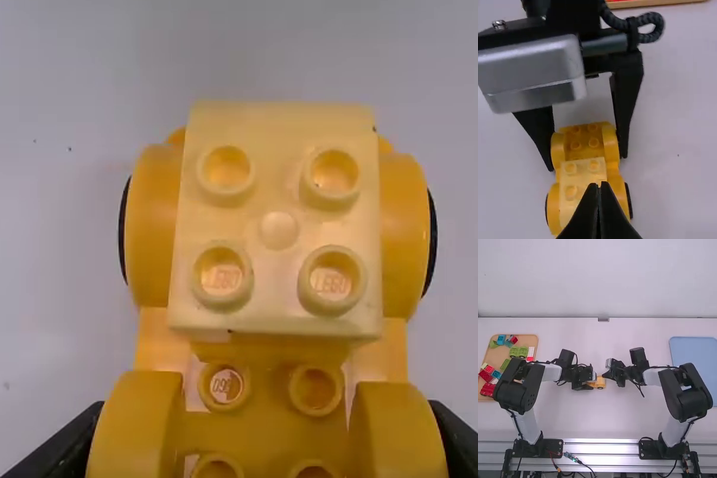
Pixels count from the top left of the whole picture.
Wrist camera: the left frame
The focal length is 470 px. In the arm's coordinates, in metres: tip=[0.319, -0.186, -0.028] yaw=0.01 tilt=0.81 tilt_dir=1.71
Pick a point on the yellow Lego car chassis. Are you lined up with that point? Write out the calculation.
Yellow Lego car chassis: at (267, 446)
Spot straight below the gripper: (265, 429)
Gap right in the picture ~ 0.004 m
Gap up in the picture ~ -0.003 m
Picture right, in the arm's axes = (cos(yaw), sin(yaw)) = (cos(0.01), sin(0.01)) = (1.000, 0.010)
Picture up, in the arm's axes = (-sin(yaw), cos(yaw)) = (-0.010, 1.000)
Move = gap right * picture right + gap up * picture up = 0.004 * (1.000, 0.010) + (-0.003) * (-0.010, 1.000) = (0.004, -0.003) m
Goal = tip + move = (0.319, -0.186) + (0.004, -0.003) = (0.323, -0.189) m
Length of the move = sqrt(0.004**2 + (-0.003)**2) = 0.005 m
Lined up (within 0.02 m)? 0.005 < 0.02, so yes
